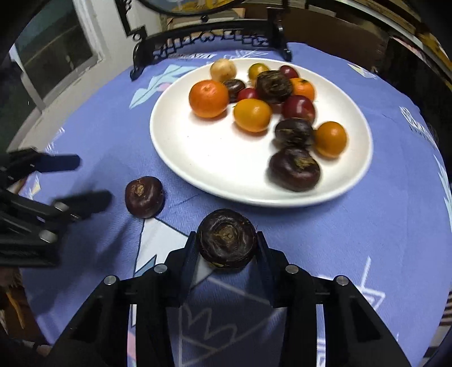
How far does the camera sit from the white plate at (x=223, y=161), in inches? 6.4
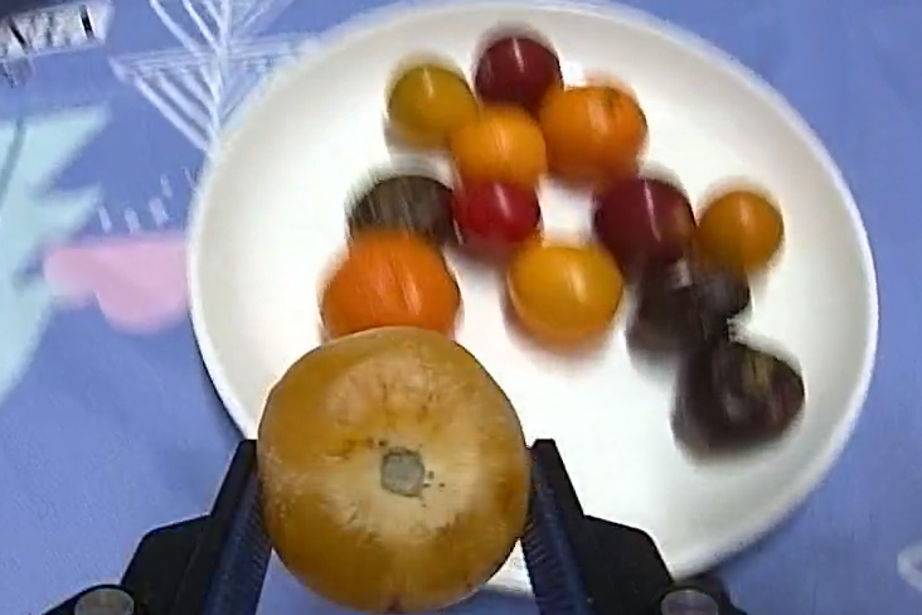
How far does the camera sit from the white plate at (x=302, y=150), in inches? 12.2
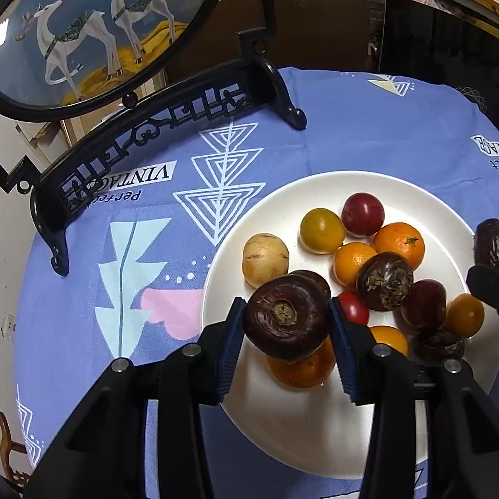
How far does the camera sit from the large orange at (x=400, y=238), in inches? 6.8
